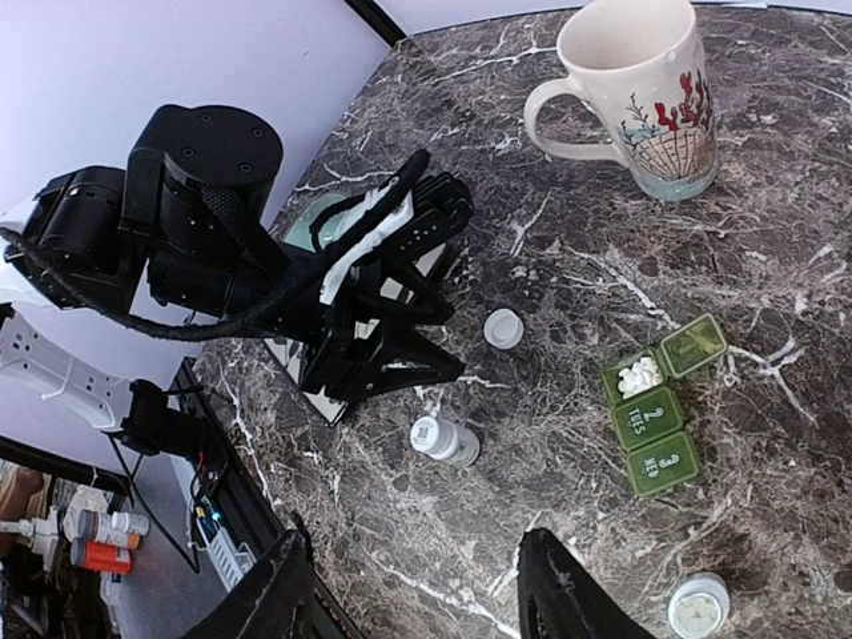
Could you work out how the white cap @ <503, 326> must move to reach the pill box @ <660, 465>, in terms of the camera's left/right, up/down and forward/back? I need it in cm.
Answer:
6.7 centimeters to the right, 7.6 centimeters down, 13.6 centimeters back
Does the small white bottle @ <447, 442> have a width below 4 centimeters?
Answer:
yes
To get the pill box @ <660, 465> over to the small white bottle, would it have to go right or left in the image?
Answer:
left
If the gripper fingers can only open to 1 centimeter, is the white cap @ <503, 326> too wide to fit between them?
Answer:
yes
On the screen, to get to the white cap @ <503, 326>, which vertical direction does the small white bottle need to take?
Answer:
up
